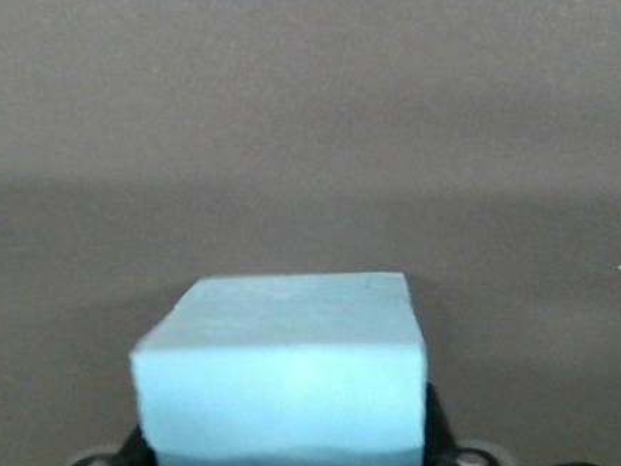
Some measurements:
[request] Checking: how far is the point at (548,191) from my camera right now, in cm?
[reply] 16.3 centimeters
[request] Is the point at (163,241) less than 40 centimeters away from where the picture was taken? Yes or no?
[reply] Yes
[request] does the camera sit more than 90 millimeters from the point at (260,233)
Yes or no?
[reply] Yes
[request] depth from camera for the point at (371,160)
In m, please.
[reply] 0.165 meters
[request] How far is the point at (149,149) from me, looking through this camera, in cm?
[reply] 16.9 centimeters
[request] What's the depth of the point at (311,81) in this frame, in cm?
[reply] 16.0 centimeters
